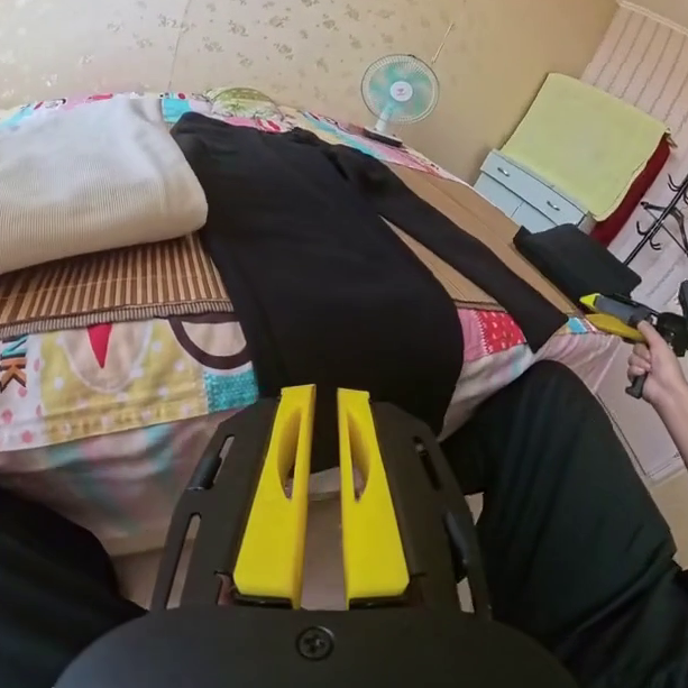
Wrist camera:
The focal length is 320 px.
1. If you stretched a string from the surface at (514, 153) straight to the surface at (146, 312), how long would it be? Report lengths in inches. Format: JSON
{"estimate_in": 115.2}
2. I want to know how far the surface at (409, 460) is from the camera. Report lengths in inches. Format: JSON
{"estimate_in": 3.4}
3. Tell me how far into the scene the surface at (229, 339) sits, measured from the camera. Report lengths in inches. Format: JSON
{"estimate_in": 10.1}
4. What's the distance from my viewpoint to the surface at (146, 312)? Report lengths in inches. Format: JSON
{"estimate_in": 9.1}
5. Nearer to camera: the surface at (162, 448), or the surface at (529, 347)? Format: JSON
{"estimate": "surface at (162, 448)"}
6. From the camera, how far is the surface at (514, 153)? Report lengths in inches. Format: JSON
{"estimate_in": 85.1}
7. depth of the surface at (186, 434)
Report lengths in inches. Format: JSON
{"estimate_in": 9.3}
